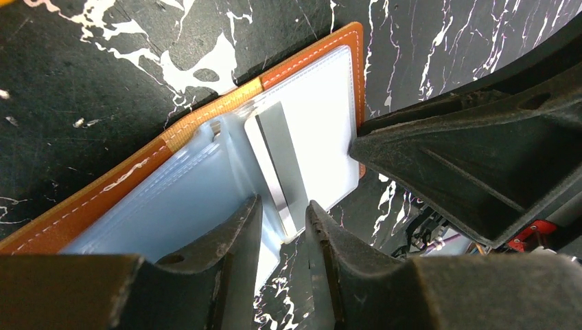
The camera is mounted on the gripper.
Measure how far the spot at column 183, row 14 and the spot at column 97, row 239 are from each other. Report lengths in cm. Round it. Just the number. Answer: 8
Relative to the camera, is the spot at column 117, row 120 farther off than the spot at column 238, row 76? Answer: nope
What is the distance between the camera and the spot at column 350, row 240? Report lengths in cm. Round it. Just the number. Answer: 9
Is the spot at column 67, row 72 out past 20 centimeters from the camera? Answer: nope
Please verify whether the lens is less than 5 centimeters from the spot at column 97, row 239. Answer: nope
